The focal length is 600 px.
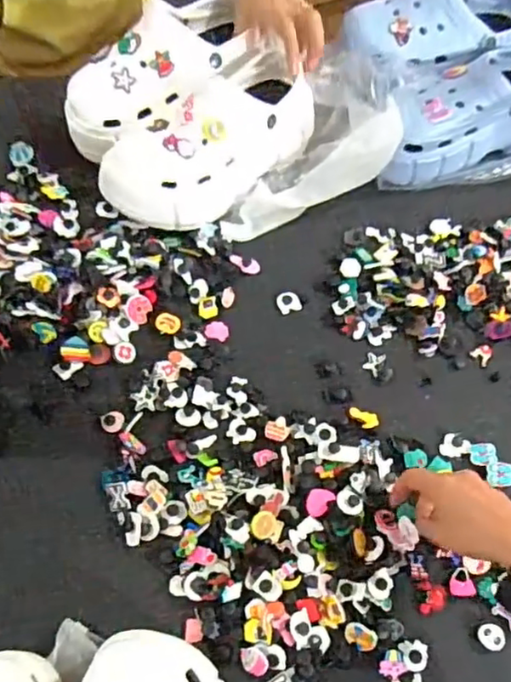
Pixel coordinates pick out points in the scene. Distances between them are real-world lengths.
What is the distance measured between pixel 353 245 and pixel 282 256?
3.27 inches

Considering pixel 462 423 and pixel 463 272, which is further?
pixel 463 272

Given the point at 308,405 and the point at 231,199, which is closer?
the point at 308,405

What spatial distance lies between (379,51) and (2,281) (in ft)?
1.687

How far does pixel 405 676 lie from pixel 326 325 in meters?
0.360

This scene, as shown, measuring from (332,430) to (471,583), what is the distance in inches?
7.56

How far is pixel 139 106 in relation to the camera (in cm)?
72.8

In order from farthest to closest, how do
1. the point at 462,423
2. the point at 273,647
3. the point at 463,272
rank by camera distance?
the point at 463,272, the point at 462,423, the point at 273,647

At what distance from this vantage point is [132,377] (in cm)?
61.8

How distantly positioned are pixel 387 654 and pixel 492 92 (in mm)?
602

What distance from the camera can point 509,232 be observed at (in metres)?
0.725

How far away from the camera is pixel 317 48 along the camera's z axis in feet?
2.375

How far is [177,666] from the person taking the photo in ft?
1.367

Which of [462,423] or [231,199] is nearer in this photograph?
[462,423]

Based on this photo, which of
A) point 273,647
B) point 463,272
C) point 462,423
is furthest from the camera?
point 463,272

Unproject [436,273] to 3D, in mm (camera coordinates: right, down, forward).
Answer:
(203, -71, 686)

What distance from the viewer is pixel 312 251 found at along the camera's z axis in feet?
2.329

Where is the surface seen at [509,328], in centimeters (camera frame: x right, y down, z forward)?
(27.7, -1.1, 65.3)

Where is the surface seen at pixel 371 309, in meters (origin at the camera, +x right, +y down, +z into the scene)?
(0.127, -0.031, 0.664)

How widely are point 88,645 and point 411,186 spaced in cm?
61.0

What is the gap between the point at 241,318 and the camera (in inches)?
26.15

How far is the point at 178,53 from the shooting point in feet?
2.391

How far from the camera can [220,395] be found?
1.987 ft
